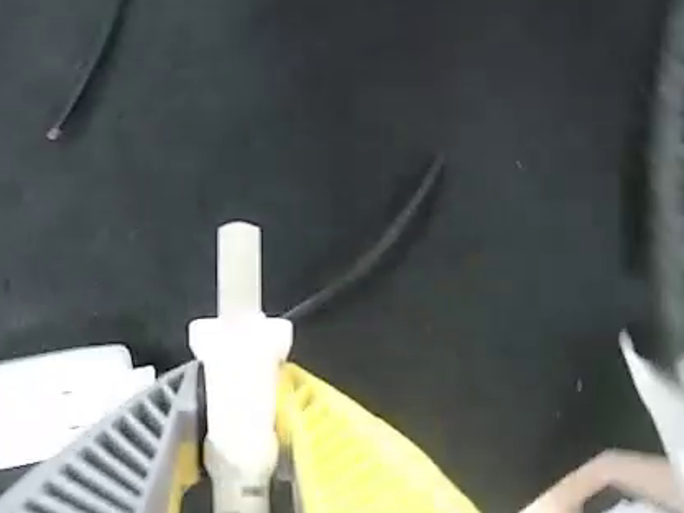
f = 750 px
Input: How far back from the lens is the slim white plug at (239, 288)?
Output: 12.6 cm
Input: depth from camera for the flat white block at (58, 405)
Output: 23.1 cm
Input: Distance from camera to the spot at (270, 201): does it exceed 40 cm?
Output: Nope
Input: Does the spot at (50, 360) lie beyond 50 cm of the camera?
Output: Nope
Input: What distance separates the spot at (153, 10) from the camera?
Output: 24.9 cm
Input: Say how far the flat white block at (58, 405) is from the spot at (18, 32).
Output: 12.4 cm
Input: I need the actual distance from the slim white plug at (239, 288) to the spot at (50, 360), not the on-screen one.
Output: 13.8 cm
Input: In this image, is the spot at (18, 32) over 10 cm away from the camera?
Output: Yep
